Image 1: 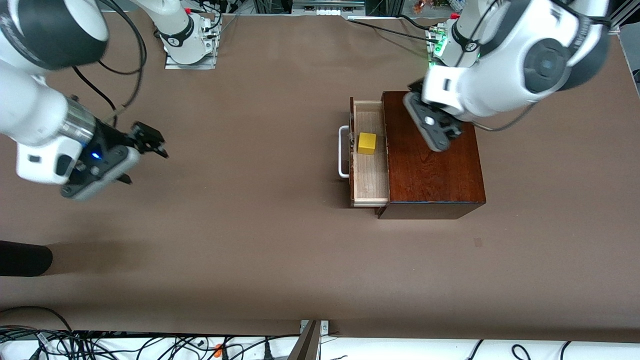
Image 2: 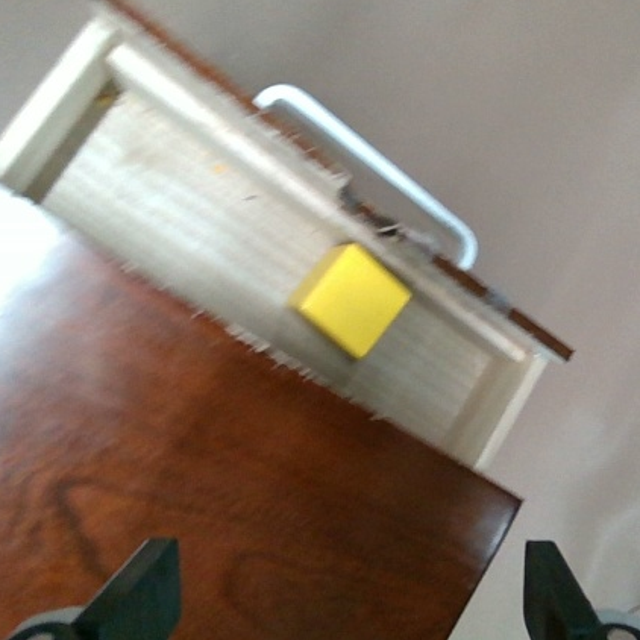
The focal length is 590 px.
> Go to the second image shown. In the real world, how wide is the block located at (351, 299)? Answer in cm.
5.7 cm
